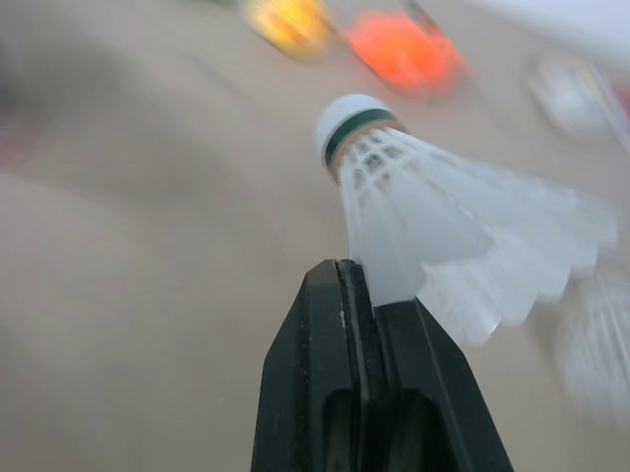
* **the surface at (295, 312) depth (from camera):** 7.2 centimetres
* **more distant of the surface at (356, 353) / the surface at (530, 112):** the surface at (530, 112)
* **depth to the surface at (363, 442):** 6.1 centimetres
* **the surface at (352, 144) distance from lens:** 10.5 centimetres
* **the surface at (537, 112) z-depth:** 41.1 centimetres
